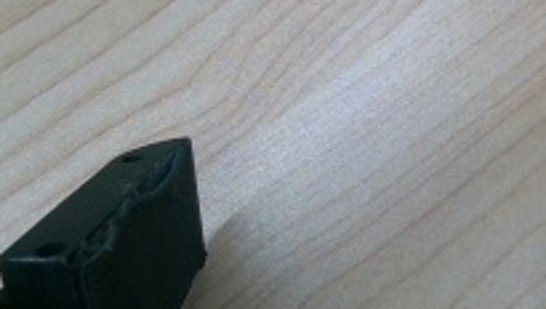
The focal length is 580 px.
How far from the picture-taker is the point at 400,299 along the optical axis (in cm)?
9.4

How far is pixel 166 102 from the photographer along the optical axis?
4.75 inches

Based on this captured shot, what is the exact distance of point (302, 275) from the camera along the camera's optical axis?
0.326 feet

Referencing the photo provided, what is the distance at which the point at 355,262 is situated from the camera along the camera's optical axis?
0.10 m

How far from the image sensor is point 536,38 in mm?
115

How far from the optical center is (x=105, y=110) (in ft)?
0.40

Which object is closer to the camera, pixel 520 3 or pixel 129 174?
pixel 129 174

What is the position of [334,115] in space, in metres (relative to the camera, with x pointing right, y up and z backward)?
(0.012, 0.007, -0.113)

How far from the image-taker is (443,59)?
0.12 metres

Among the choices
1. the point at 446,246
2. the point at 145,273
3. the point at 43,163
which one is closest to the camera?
the point at 145,273

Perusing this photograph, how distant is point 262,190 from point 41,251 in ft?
0.16

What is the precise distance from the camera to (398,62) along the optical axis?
0.12 metres

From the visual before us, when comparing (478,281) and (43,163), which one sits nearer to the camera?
(478,281)

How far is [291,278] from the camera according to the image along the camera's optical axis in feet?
0.33

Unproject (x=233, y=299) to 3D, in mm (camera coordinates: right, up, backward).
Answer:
(-6, -25, -99)

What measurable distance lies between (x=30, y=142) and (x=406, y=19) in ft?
0.26

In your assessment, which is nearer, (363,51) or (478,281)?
(478,281)

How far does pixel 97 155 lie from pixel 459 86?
0.07 meters

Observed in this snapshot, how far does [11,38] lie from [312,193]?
0.243ft

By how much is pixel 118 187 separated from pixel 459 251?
0.06 m

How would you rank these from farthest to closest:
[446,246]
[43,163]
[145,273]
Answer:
[43,163]
[446,246]
[145,273]

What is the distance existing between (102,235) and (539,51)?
0.09 meters

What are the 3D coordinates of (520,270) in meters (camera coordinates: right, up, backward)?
(0.042, -0.020, -0.093)
